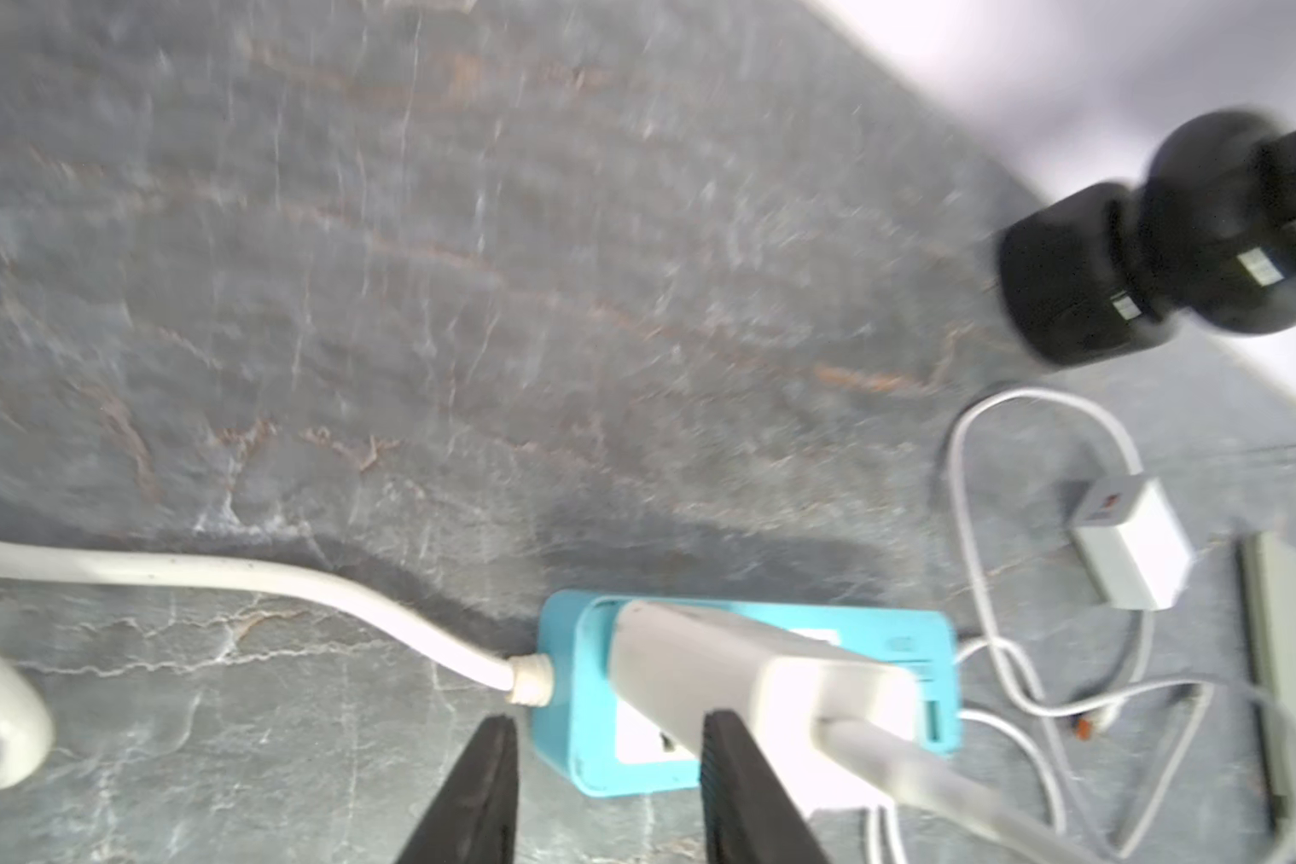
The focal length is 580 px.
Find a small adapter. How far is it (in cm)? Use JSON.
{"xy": [1123, 525], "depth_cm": 30.1}
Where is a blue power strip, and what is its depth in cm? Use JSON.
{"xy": [577, 728], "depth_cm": 15.8}
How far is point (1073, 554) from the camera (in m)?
0.321
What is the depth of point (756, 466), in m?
0.237
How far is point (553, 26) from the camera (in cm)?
23.6
